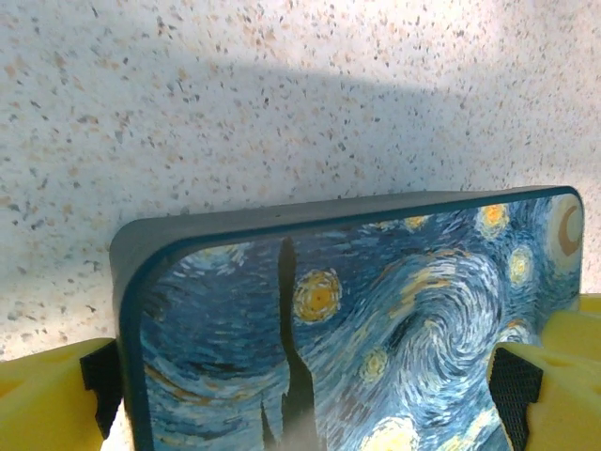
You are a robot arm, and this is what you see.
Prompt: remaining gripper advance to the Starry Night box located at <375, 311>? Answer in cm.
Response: 1cm

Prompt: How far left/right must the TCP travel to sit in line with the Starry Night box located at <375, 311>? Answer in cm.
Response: right 2cm

